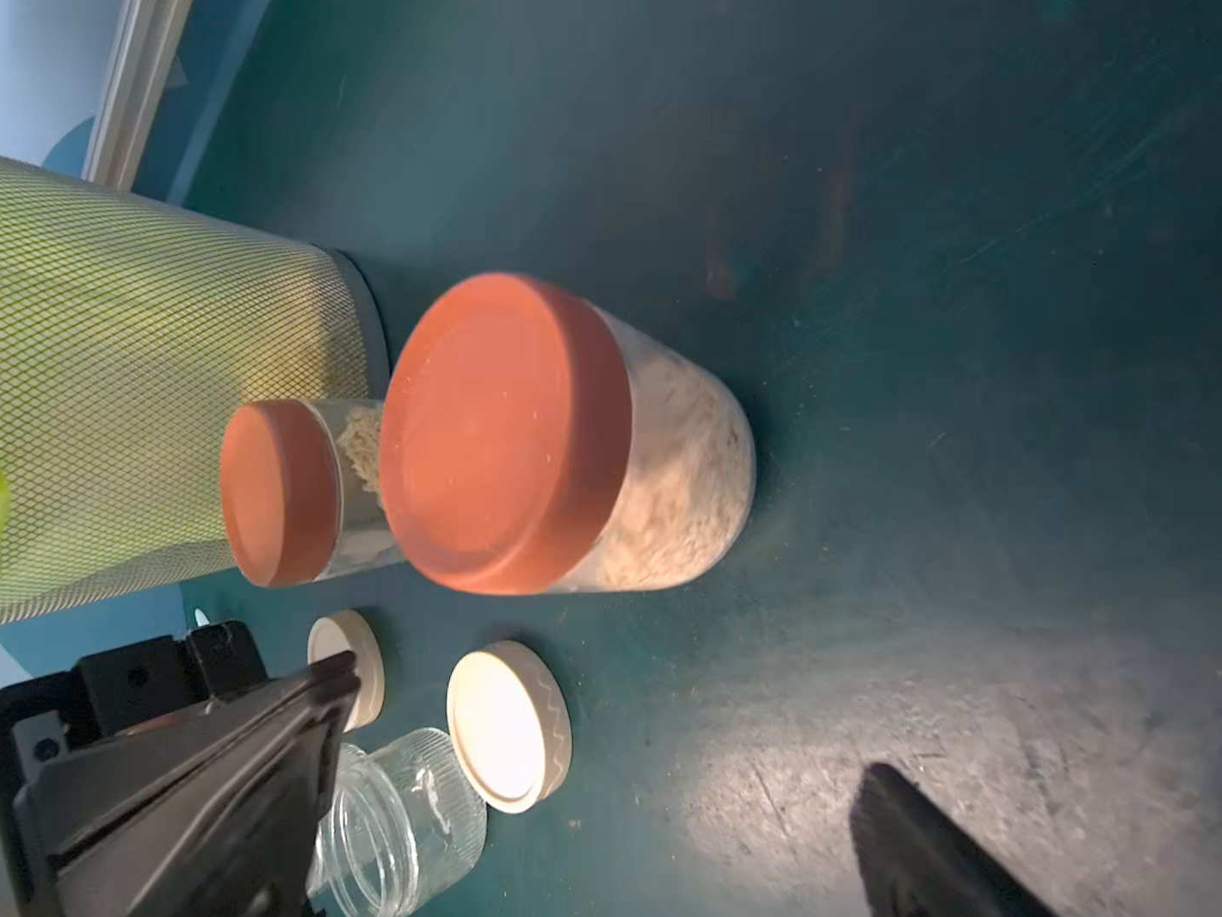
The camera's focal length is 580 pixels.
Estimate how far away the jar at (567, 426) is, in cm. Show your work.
Actual size ≈ 7.5 cm
Opposite edges: (567, 294), (567, 591)
Apparent size = 591 − 294 = 297 px
Depth = focal length × actual size ÷ apparent size = 580 × 7.5 ÷ 297 = 14.6 cm
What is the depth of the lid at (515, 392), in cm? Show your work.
Actual size ≈ 7.7 cm
Opposite edges: (469, 591), (541, 283)
Apparent size = √((541 − 469)² + (591 − 283)²) = 316 px
Depth = focal length × actual size ÷ apparent size = 580 × 7.7 ÷ 316 = 14.1 cm
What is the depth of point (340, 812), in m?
0.315
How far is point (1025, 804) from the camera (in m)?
0.174
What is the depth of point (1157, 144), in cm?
14.7
